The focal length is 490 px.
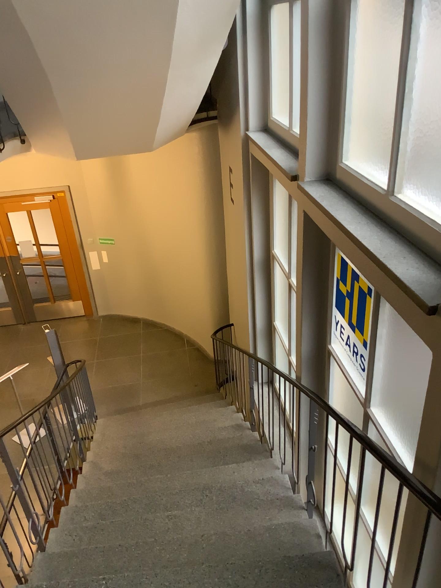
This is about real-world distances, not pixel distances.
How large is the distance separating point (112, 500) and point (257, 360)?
168cm

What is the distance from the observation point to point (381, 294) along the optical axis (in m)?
1.94

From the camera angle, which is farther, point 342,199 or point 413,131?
point 342,199

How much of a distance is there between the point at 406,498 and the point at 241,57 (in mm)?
3681

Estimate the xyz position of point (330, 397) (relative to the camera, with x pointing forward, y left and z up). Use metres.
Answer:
(3.49, -0.80, -0.79)

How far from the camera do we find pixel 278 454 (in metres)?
3.70

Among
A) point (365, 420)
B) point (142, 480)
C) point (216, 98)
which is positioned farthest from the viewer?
point (216, 98)

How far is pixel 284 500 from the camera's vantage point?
3137mm

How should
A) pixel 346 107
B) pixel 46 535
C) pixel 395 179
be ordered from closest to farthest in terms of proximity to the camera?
pixel 395 179 → pixel 346 107 → pixel 46 535

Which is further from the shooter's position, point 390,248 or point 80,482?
point 80,482

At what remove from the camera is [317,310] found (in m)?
3.31

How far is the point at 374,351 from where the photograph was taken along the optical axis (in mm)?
2545

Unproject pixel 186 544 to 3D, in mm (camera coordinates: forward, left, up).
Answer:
(2725, 187, -1437)

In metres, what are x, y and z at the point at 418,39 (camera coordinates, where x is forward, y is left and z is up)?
(1.89, -0.77, 0.97)

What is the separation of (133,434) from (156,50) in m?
3.56

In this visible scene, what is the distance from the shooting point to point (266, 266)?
4766mm

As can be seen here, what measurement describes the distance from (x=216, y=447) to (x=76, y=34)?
337cm

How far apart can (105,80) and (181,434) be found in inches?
129

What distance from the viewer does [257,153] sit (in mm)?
4188

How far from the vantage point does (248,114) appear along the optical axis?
4.41 meters

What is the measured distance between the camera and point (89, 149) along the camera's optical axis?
4.57m

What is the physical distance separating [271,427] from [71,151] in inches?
121

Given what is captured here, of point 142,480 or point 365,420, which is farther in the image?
point 142,480
